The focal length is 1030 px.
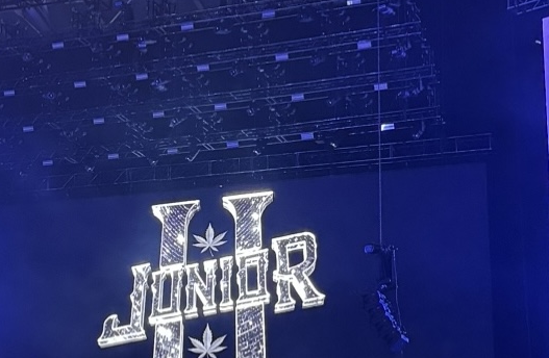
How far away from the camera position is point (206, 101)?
1334 cm

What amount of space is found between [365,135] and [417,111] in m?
0.91

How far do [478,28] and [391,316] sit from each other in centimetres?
376

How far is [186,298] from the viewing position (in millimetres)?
13943

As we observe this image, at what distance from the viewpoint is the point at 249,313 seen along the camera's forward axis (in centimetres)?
1355

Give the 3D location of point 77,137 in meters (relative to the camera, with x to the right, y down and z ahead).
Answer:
(-2.74, -0.57, 14.36)

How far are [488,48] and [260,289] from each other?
421 centimetres

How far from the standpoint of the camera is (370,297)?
12.2 m

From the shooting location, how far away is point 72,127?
14135 mm

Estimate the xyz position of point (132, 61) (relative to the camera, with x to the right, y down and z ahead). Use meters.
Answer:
(-1.76, -1.44, 12.87)

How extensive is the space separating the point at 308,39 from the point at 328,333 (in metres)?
3.74

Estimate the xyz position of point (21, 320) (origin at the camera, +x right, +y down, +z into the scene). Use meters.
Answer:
(-3.65, 2.03, 14.66)

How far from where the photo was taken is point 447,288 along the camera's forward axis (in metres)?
12.6

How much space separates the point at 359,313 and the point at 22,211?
5.42 m

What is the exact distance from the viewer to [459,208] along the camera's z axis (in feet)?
42.1

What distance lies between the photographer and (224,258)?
45.8ft

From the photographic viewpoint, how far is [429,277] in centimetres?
1279

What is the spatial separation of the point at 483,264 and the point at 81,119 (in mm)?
5602
